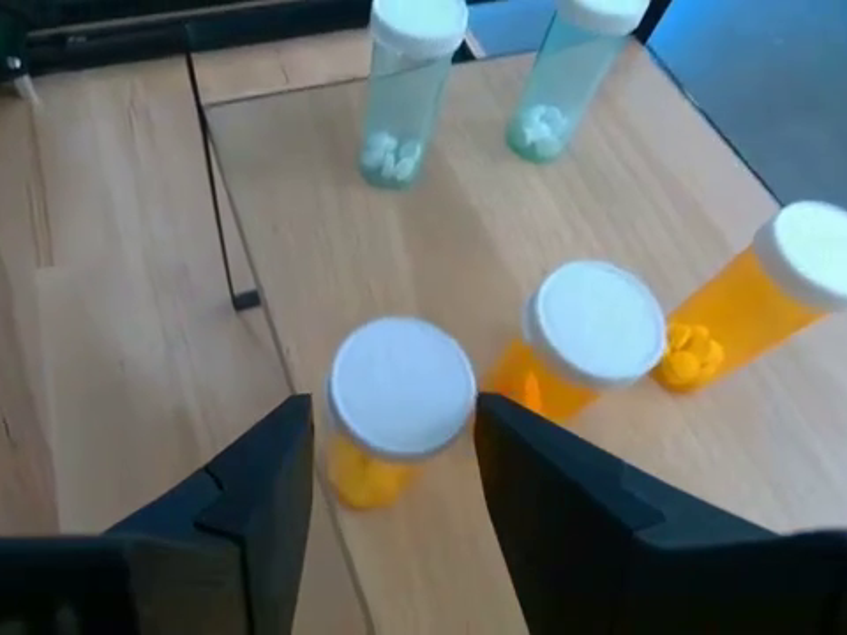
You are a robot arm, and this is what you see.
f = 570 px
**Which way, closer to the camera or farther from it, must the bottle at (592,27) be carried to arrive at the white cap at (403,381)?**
Closer.

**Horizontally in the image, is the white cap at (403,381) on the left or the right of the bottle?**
Left.

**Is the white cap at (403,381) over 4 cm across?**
No.

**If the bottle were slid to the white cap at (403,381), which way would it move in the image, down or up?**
Down.

